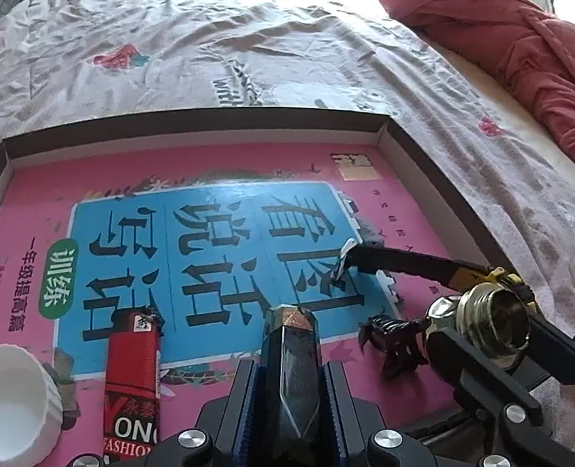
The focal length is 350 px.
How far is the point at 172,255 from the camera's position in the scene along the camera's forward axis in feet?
0.578

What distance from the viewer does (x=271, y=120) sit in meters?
0.254

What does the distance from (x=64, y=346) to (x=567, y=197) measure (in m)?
0.513

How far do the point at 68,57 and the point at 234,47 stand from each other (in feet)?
0.727

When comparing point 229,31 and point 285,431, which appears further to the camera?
point 229,31

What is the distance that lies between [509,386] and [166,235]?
174 millimetres

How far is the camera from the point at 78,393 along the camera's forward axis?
118 mm

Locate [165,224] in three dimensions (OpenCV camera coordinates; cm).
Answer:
(-6.8, -0.6, 19.1)

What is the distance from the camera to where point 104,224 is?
0.184 meters

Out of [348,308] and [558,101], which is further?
[558,101]

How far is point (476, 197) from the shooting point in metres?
0.287

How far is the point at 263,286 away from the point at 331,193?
3.63 inches

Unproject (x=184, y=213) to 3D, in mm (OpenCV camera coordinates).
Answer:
(-59, -12, 198)

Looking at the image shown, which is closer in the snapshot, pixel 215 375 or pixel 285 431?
pixel 285 431

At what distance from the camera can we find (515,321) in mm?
114

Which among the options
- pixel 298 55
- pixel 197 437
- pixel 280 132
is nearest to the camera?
pixel 197 437

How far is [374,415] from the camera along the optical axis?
0.084 m

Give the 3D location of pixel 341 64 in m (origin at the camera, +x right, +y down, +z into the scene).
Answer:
(0.074, -0.240, 0.457)

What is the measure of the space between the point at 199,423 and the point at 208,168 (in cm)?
18.0

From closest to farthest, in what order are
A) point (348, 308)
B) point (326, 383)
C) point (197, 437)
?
point (197, 437)
point (326, 383)
point (348, 308)

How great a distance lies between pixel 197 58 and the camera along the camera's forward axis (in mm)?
386

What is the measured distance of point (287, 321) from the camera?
12.5 centimetres

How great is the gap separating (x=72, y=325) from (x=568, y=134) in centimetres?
79.3
